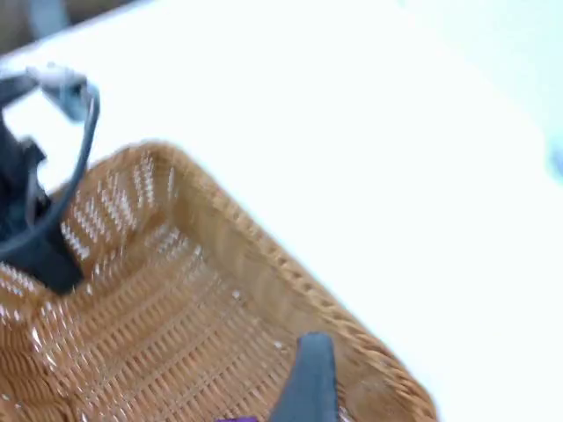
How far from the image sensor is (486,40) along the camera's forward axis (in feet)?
2.216

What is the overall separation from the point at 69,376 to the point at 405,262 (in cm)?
33.5

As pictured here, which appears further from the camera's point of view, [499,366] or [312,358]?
[499,366]

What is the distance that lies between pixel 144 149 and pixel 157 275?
0.127 m

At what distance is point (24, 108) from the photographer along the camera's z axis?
652 mm

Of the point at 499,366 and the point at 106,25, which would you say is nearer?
the point at 499,366

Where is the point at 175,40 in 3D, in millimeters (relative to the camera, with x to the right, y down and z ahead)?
(-140, -248, 721)

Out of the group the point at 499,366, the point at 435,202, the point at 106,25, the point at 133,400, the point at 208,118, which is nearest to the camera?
the point at 133,400

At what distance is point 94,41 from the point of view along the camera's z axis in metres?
0.714

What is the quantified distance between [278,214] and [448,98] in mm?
277

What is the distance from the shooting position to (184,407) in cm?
45.3

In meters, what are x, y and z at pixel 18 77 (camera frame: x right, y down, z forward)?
(-0.169, -0.096, 0.348)

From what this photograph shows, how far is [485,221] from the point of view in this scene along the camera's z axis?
1.919 feet

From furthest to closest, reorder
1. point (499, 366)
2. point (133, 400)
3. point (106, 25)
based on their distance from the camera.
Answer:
point (106, 25), point (499, 366), point (133, 400)

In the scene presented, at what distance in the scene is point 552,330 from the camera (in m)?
0.522

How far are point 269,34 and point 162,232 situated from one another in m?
0.346

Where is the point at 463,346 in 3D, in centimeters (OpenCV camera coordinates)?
(17.3, 11.4, 51.1)

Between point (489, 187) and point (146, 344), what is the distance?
15.97 inches

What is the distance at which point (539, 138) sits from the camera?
2.132ft

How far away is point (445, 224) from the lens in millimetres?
580

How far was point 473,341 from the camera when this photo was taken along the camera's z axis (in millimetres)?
514

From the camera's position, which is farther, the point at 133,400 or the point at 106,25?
the point at 106,25

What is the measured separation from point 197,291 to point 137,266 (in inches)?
2.57
